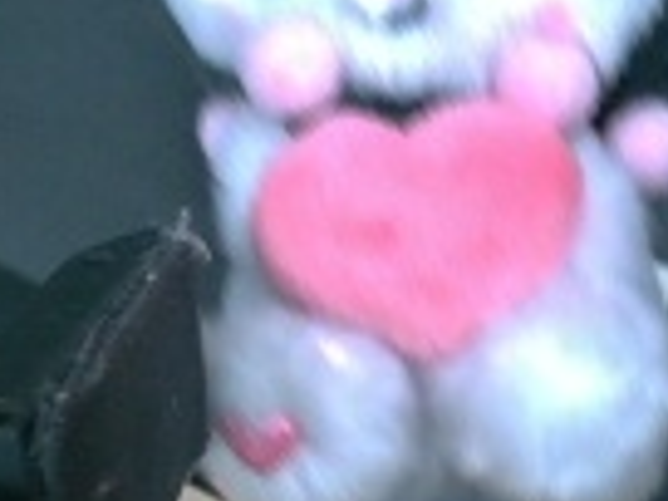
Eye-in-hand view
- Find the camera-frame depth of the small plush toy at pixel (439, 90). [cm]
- It's roughly 10.7 centimetres from the lens.
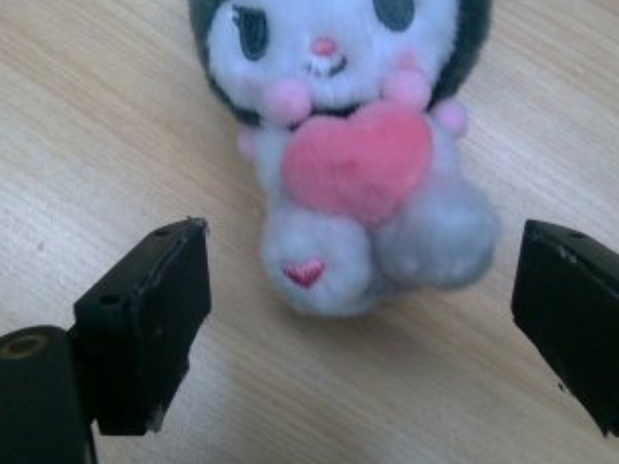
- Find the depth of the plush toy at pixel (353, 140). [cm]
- It's roughly 8.4 centimetres from the lens.
